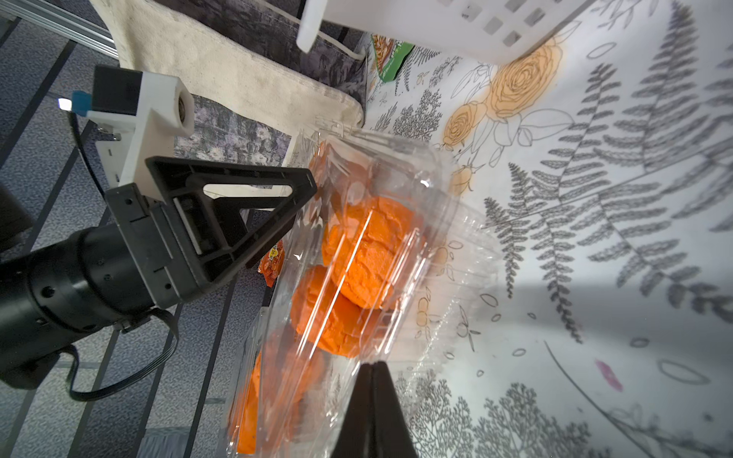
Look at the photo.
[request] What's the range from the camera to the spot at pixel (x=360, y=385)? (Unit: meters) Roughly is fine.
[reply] 0.08 m
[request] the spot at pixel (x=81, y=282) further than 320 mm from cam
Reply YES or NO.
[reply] NO
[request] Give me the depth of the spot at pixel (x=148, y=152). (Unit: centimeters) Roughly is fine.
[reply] 16 cm
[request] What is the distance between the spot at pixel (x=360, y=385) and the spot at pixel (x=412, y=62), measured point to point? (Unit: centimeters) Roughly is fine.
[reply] 27 cm
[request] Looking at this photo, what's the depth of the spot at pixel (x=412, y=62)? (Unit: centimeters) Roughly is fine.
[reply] 26 cm
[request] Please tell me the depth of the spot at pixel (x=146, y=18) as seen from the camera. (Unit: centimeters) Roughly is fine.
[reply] 26 cm
